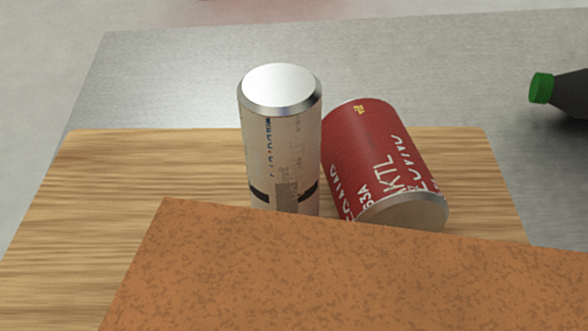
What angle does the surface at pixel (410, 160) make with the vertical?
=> 66 degrees
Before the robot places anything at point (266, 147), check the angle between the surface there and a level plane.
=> 90 degrees
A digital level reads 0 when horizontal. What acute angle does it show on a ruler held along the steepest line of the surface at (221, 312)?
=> 0 degrees
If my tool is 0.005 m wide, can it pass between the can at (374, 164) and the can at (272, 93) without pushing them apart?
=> yes
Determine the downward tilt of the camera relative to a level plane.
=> 46 degrees
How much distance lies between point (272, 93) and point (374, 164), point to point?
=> 0.091 m
